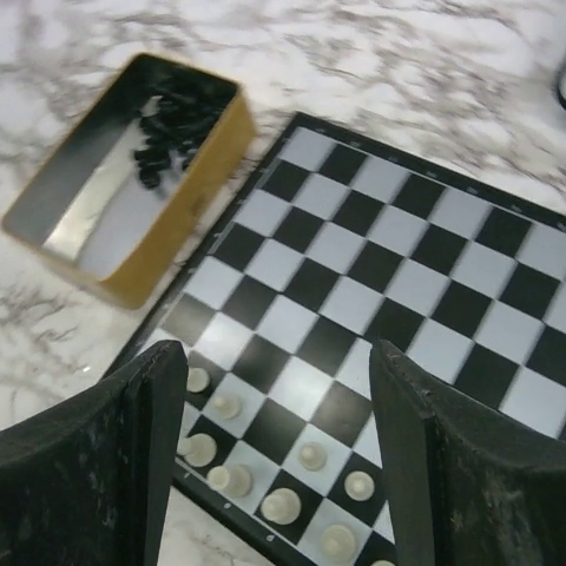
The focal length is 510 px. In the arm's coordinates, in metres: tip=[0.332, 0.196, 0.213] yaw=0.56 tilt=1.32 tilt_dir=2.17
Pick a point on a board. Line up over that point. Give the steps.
Board: at (366, 247)
Spot straight below the gripper: (337, 443)
Error right in the picture ~ 0.026 m
Error up in the picture ~ 0.131 m
Picture right, in the arm's axes = (cos(yaw), sin(yaw)) = (cos(0.56), sin(0.56)) = (0.847, 0.531)
Picture up, in the arm's axes = (-sin(yaw), cos(yaw)) = (-0.531, 0.847)
Move = error right * picture right + error up * picture up = 0.026 * (0.847, 0.531) + 0.131 * (-0.531, 0.847) = (-0.048, 0.125) m
Goal = tip + move = (0.332, 0.196) + (-0.048, 0.125) = (0.284, 0.321) m
Length of the move = sqrt((-0.048)**2 + 0.125**2) = 0.134 m
Lined up to begin with (within 0.02 m)? 0.134 >= 0.02, so no
